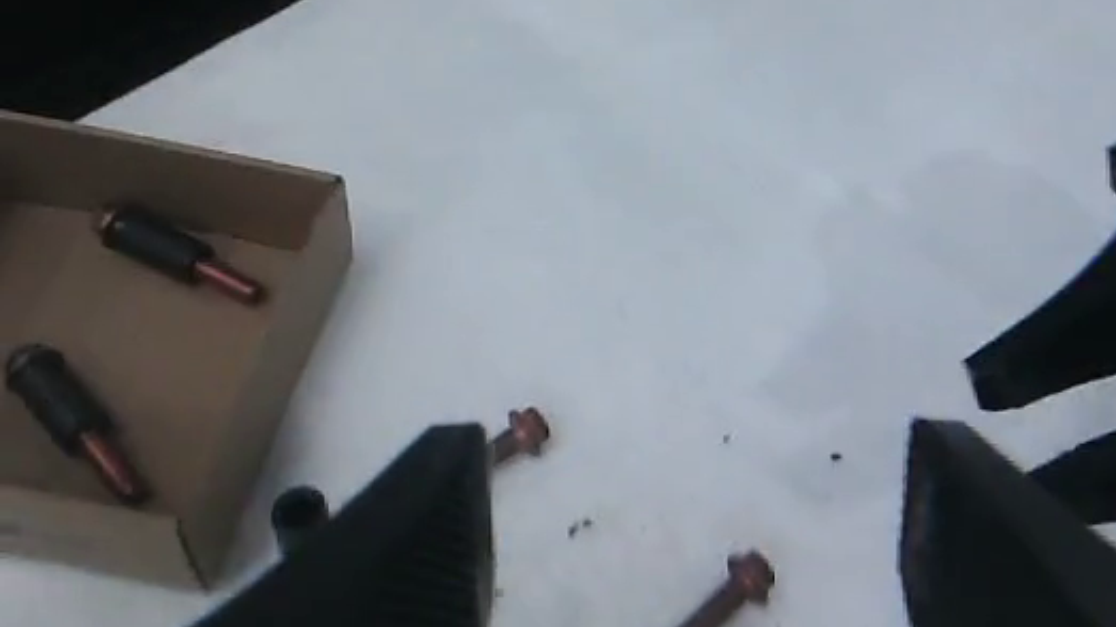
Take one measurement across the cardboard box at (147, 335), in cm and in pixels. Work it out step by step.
Actual size ≈ 16.9 cm
Opposite edges: (103, 570), (183, 146)
Apparent size = √((183 - 103)² + (570 - 146)²) = 431 px
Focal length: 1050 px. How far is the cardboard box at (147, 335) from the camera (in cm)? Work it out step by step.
Depth = focal length · actual size / apparent size = 1050 · 16.9 / 431 = 41.2 cm
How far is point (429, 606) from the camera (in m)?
0.095
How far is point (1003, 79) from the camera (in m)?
0.702
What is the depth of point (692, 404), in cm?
47.1
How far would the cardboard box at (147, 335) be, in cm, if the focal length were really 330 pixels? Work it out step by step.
Depth = focal length · actual size / apparent size = 330 · 16.9 / 431 = 12.9 cm
